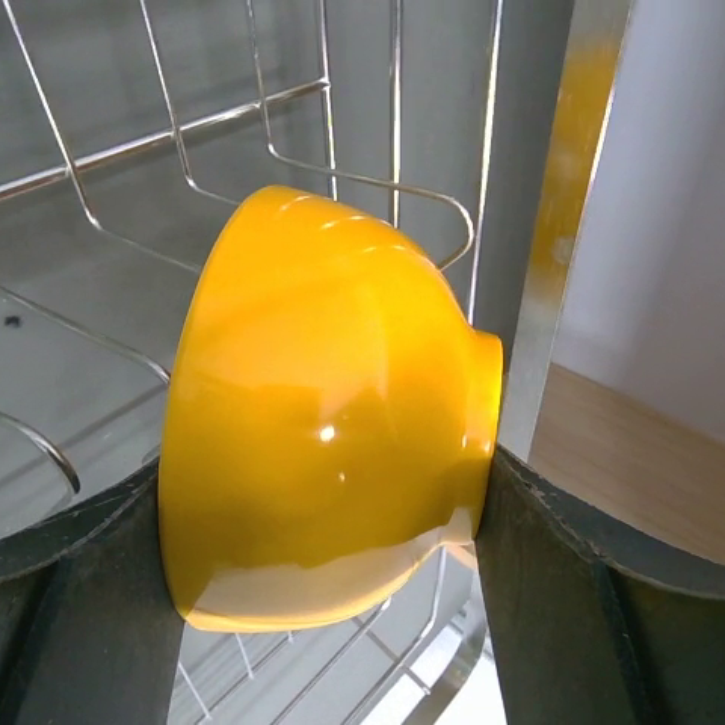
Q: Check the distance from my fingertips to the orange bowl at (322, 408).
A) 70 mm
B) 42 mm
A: B
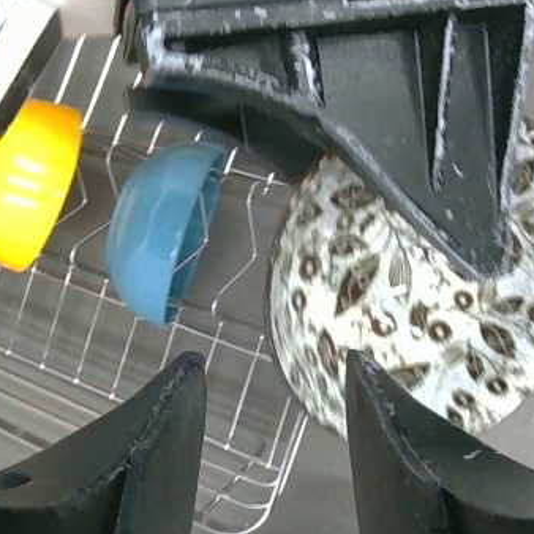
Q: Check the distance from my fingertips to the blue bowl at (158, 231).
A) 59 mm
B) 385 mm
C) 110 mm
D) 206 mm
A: D
